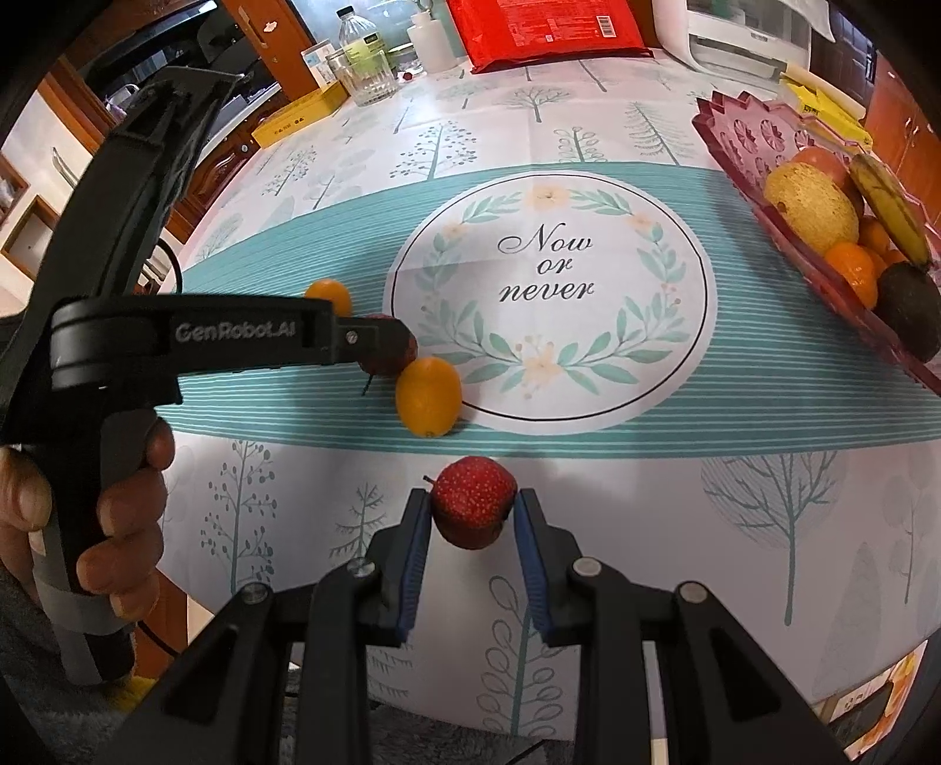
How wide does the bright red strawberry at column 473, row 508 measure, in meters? 0.028 meters
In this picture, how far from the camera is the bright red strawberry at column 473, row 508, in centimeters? 11.5 centimeters
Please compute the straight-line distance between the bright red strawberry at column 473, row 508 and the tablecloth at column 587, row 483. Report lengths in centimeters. 6.2 centimeters
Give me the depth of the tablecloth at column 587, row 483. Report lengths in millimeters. 150 millimeters
